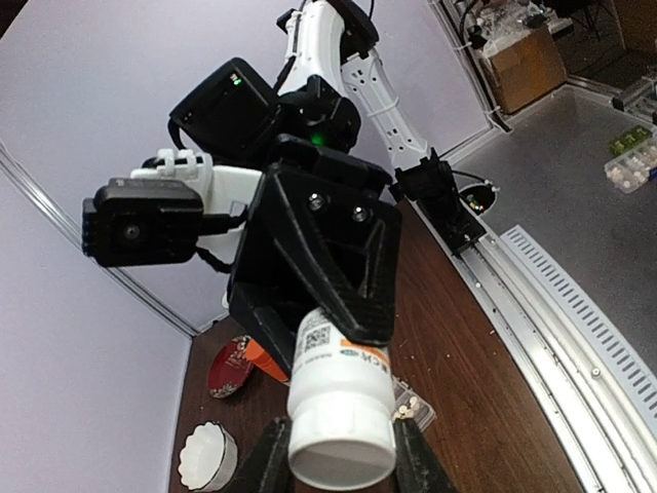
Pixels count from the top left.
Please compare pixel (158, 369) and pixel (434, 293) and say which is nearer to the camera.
Pixel (434, 293) is closer to the camera.
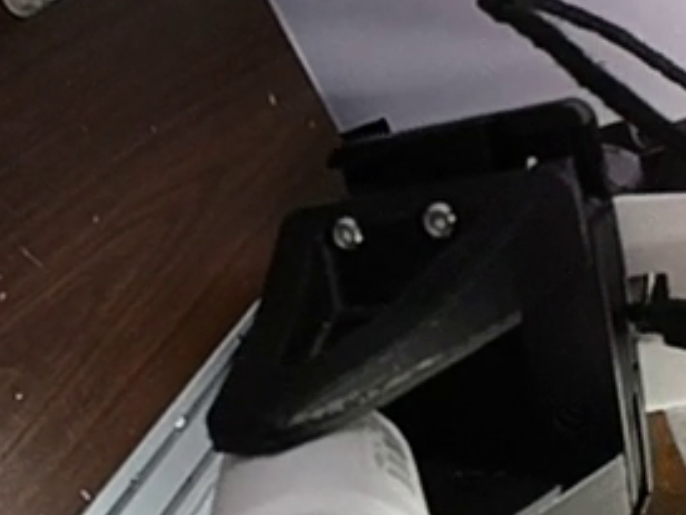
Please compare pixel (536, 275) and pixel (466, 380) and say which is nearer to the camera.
Pixel (536, 275) is closer to the camera.
